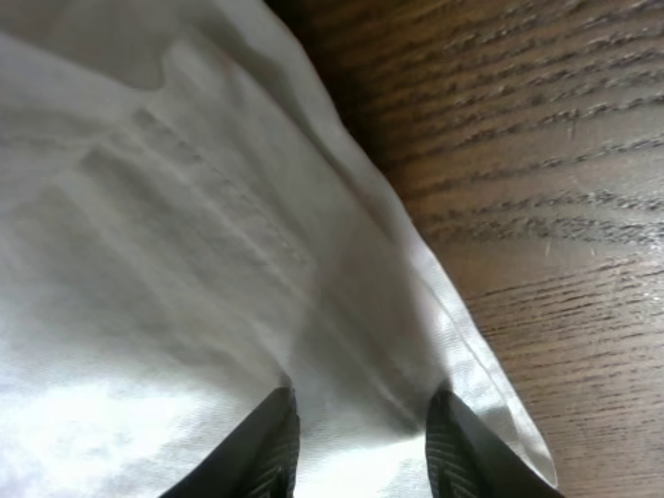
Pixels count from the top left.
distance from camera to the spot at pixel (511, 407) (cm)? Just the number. 9.3
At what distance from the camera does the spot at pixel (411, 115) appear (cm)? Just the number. 6.6
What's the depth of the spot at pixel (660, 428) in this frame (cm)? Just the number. 9.0
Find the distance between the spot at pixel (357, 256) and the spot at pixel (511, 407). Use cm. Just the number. 4.9
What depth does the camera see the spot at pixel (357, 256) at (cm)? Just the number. 7.9
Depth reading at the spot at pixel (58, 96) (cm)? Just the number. 7.4
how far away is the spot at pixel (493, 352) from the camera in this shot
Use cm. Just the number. 8.7
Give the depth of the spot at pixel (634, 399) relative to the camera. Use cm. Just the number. 8.7
